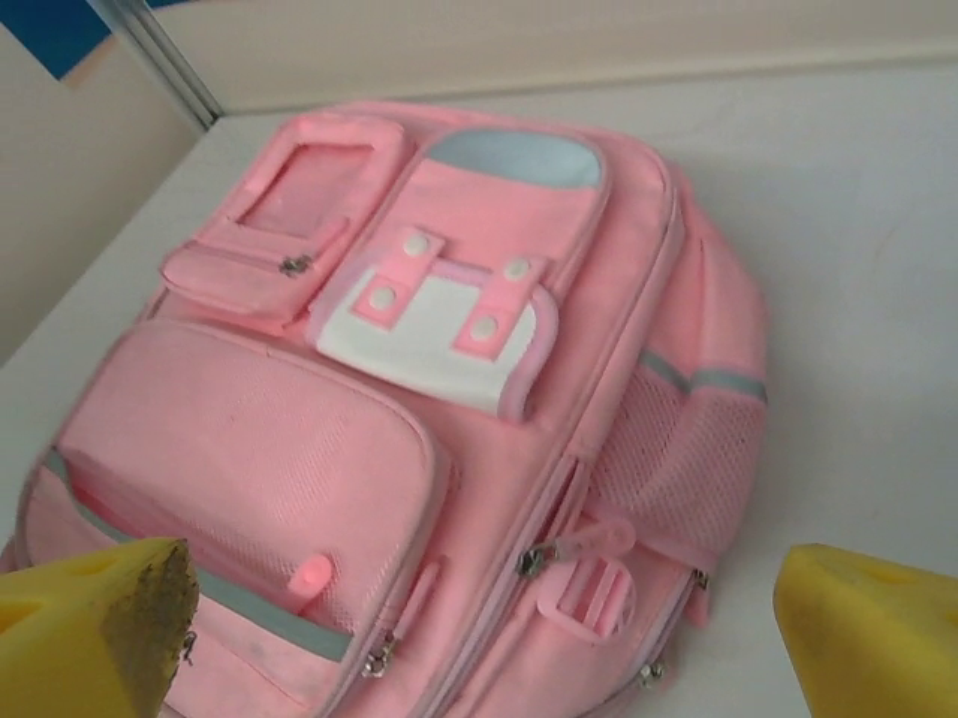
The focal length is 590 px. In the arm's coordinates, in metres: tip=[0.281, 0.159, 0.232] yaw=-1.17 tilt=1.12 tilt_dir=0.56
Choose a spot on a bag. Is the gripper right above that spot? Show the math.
Bag: pixel (437, 395)
Going straight down, the gripper lands at: (622, 696)
Gap right in the picture: about -0.054 m
Gap up in the picture: about 0.108 m
Picture right, in the arm's axes = (cos(yaw), sin(yaw)) = (cos(-1.17), sin(-1.17)) = (0.390, -0.921)
Picture up, in the arm's axes = (-sin(yaw), cos(yaw)) = (0.921, 0.390)
Move = gap right * picture right + gap up * picture up = -0.054 * (0.390, -0.921) + 0.108 * (0.921, 0.390) = (0.078, 0.092) m
New position = tip + move = (0.281, 0.159) + (0.078, 0.092) = (0.359, 0.251) m
Length of the move = sqrt(0.078^2 + 0.092^2) = 0.121 m
Lined up (within 0.02 m)? 0.121 >= 0.02, so no
